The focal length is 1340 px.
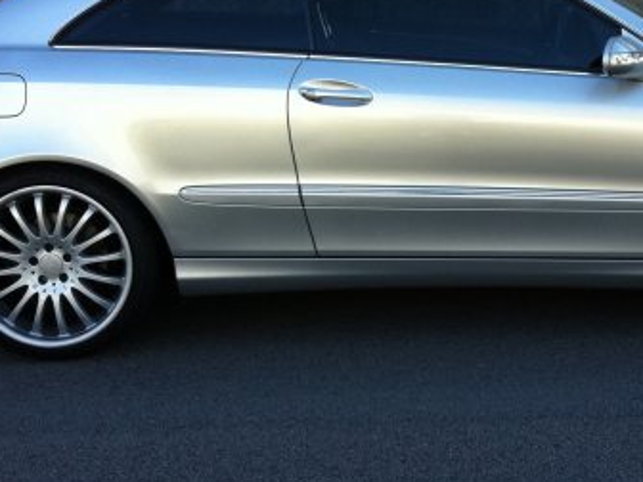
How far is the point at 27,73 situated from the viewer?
477 cm

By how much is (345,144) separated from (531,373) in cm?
103

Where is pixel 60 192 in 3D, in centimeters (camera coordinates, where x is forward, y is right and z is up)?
(481, -91, 18)

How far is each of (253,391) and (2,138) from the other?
4.04 feet

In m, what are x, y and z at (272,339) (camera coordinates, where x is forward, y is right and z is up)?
(5.14, -0.18, -0.37)

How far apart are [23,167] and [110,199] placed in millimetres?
317

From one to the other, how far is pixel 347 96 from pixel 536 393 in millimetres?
1211

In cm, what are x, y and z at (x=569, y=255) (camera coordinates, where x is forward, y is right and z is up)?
(475, 89, -5)

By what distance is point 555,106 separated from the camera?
182 inches

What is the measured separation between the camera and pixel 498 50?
186 inches

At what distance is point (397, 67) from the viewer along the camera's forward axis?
471cm

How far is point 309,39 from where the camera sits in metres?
4.79

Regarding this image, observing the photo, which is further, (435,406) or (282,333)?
(282,333)

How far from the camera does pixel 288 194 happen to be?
474 centimetres

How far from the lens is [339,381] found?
4.66m

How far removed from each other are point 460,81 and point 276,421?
1.34m

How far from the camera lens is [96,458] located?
4.11 meters

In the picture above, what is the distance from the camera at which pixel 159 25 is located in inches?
191

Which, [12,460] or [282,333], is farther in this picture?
[282,333]

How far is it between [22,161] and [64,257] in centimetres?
38
